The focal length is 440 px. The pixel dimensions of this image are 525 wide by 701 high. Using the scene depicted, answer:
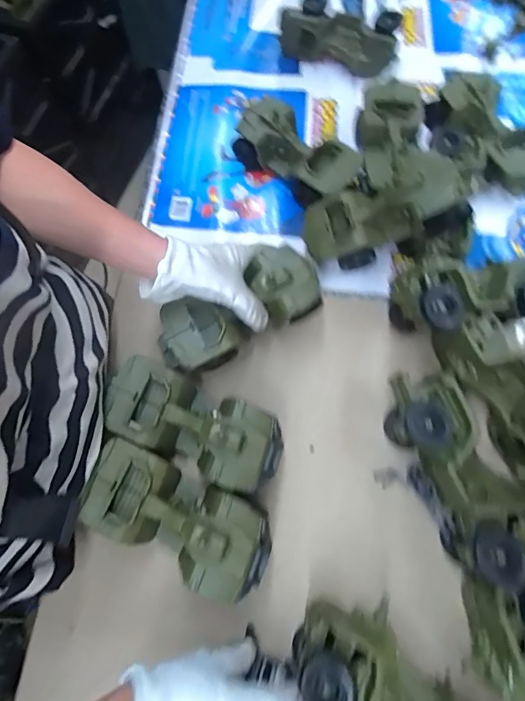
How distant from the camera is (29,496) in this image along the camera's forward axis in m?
0.330

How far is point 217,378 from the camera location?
1.741ft

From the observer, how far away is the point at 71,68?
81.9 centimetres

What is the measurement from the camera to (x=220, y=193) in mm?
586

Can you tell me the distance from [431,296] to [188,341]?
257 mm

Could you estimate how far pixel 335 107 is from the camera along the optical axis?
0.623 m

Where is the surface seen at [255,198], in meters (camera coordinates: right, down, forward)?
(-0.012, -0.217, 0.592)

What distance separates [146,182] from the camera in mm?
589

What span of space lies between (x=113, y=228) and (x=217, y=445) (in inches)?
9.01

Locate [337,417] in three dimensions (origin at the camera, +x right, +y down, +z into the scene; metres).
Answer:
(0.079, 0.063, 0.538)

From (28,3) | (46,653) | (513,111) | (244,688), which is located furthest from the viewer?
(28,3)

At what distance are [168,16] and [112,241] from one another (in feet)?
2.924

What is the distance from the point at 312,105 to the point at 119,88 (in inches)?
28.29

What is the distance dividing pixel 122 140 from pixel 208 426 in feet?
3.050

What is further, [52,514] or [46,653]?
[46,653]

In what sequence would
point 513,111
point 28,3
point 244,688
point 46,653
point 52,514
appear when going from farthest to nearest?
point 28,3
point 513,111
point 46,653
point 244,688
point 52,514

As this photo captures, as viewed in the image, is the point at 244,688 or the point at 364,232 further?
the point at 364,232

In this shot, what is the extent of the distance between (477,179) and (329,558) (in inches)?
18.09

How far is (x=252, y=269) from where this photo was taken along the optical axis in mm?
491

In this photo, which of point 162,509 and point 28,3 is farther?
point 28,3

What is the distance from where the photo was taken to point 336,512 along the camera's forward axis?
1.718ft

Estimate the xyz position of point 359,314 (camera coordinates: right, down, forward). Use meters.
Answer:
(0.115, -0.053, 0.560)

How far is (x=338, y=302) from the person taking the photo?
1.833ft
